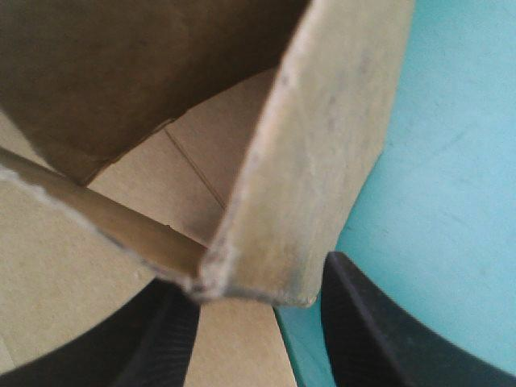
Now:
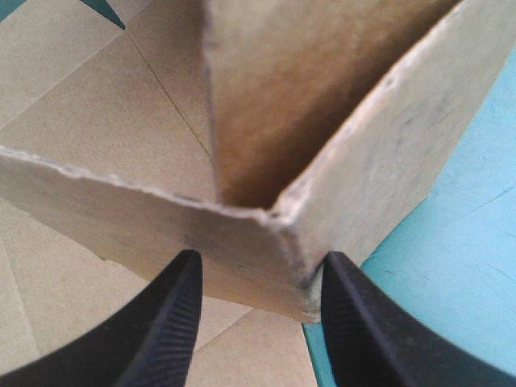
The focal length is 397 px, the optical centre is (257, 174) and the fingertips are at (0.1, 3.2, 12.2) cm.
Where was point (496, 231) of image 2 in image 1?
[450, 178]
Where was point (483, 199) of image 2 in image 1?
[437, 147]
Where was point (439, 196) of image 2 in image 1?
[394, 147]
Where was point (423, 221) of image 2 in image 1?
[384, 175]
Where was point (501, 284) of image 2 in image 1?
[456, 230]
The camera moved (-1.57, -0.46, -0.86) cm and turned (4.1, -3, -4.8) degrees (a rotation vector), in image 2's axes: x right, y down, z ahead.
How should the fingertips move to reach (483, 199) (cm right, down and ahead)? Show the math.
Match in image 1: (437, 147)
Lens distortion: small
With the camera's turn undone = (437, 147) rotated by (-4.1, 3, 4.8) degrees = (463, 192)
Parallax in x = 463 - 483 = -20 px
Pixels from centre = 463 - 257 = 206 px
Depth = (focal length * move right - pixels from centre * move ahead) / parallax = (397 * (-1.57) - 206 * (-0.86)) / (-20) = (-623.29 - (-177.16)) / (-20) = -446.13 / (-20) = 22.3 cm
Right of the camera ≈ 12.5 cm
Down from the camera ≈ 1.4 cm
From the fingertips = (right, down, depth) - fingertips = (12.5, 1.4, 22.3) - (0.1, 3.2, 12.2) = (12.4, -1.8, 10.1) cm
Between the fingers? no
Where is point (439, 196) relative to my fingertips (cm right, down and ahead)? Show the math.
Match in image 1: (394, 147)
Lens distortion: small
With the camera's turn undone = (394, 147) rotated by (-4.1, 3, 4.8) degrees = (418, 188)
Parallax in x = 418 - 439 = -21 px
Pixels from centre = 418 - 257 = 161 px
Depth = (focal length * move right - pixels from centre * move ahead) / parallax = (397 * (-1.57) - 161 * (-0.86)) / (-21) = (-623.29 - (-138.46)) / (-21) = -484.83 / (-21) = 23.1 cm
Right of the camera = (x - centre x) * depth / focal length = (439 - 257) * 23.1 / 397 = 10.6 cm
Down from the camera = (y - centre y) * depth / focal length = (196 - 174) * 23.1 / 397 = 1.3 cm
From the fingertips = (right, down, depth) - fingertips = (10.6, 1.3, 23.1) - (0.1, 3.2, 12.2) = (10.5, -1.9, 10.9) cm
Between the fingers? no
